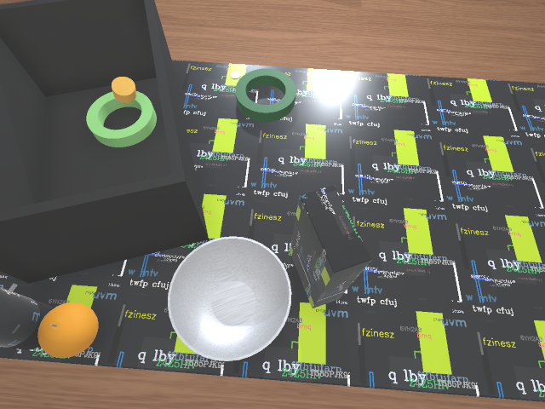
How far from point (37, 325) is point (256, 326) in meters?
0.273

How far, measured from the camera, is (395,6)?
71.13 inches

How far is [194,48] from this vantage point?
1626mm

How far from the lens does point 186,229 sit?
47.2 cm

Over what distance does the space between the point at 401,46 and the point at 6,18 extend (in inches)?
63.53

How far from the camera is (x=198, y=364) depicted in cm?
44.1

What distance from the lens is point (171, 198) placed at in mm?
394

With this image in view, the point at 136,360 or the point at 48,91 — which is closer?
the point at 136,360

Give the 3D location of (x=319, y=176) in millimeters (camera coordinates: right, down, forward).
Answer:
(80, -47, 578)

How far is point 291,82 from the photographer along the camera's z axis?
2.128ft

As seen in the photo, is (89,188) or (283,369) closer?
(283,369)

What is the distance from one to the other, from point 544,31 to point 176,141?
2160 mm

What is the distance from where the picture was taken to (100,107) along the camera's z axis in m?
0.607

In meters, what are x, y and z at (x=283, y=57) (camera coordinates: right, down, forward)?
(0.054, -0.694, 1.607)

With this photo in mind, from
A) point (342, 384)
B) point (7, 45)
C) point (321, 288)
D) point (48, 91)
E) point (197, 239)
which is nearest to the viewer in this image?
point (321, 288)

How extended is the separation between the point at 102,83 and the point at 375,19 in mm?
1570

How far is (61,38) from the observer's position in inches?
22.26
